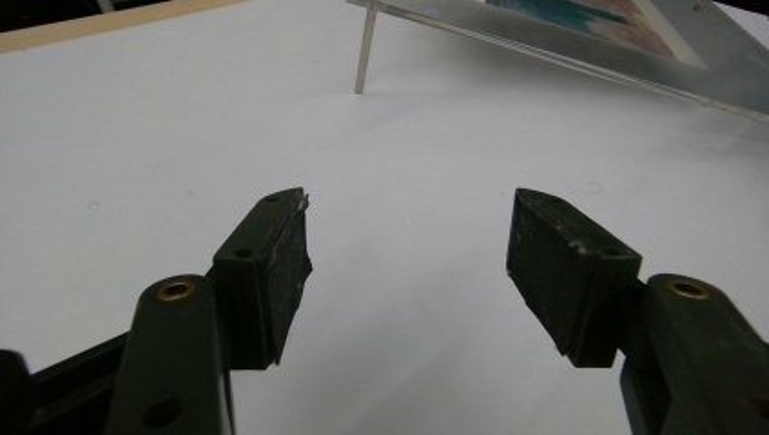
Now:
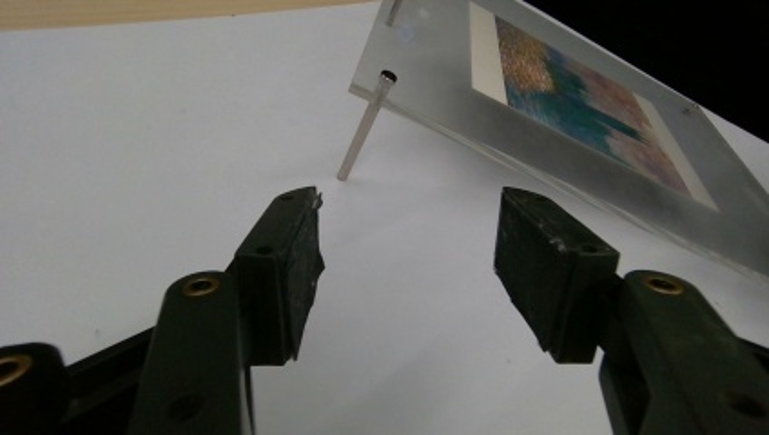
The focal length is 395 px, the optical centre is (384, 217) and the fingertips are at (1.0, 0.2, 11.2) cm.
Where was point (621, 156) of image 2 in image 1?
[600, 34]
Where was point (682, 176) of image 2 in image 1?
[670, 46]
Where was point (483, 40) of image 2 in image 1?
out of view
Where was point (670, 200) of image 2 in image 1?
[654, 62]
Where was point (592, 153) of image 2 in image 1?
[568, 31]
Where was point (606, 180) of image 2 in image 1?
[581, 48]
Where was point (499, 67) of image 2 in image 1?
out of view
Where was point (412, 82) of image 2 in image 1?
out of view
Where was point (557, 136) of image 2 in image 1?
[532, 22]
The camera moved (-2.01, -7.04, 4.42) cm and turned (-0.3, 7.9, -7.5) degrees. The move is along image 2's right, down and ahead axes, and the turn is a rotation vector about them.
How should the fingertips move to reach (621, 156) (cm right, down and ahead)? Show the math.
In image 1: (600, 34)
Lens distortion: small
With the camera's turn undone = (600, 34) rotated by (0.3, -7.9, 7.5) degrees = (554, 68)
Disparity in y = 68 − 156 = -88 px
Pixels from centre = 68 − 217 = -149 px
Depth = (focal length × move down − pixels from centre × move ahead) ÷ disparity = (395 × (-7.04) − (-149) × 4.42) ÷ (-88) = (-2780.8 − (-658.58)) ÷ (-88) = -2122.22 ÷ (-88) = 24.1 cm
Right of the camera ≈ 14.6 cm
Down from the camera ≈ -3.8 cm
From the fingertips = (right, down, depth) − fingertips = (14.6, -3.8, 24.1) − (1.0, 0.2, 11.2) = (13.6, -4.0, 12.9) cm
Between the fingers? no
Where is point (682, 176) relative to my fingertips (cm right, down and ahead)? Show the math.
In image 1: (670, 46)
Lens distortion: small
With the camera's turn undone = (670, 46) rotated by (0.3, -7.9, 7.5) degrees = (612, 91)
Disparity in y = 91 − 176 = -85 px
Pixels from centre = 91 − 217 = -126 px
Depth = (focal length × move down − pixels from centre × move ahead) ÷ disparity = (395 × (-7.04) − (-126) × 4.42) ÷ (-85) = (-2780.8 − (-556.92)) ÷ (-85) = -2223.88 ÷ (-85) = 26.2 cm
Right of the camera ≈ 20.0 cm
Down from the camera ≈ -2.8 cm
From the fingertips = (right, down, depth) − fingertips = (20.0, -2.8, 26.2) − (1.0, 0.2, 11.2) = (19.0, -3.0, 15.0) cm
Between the fingers? no
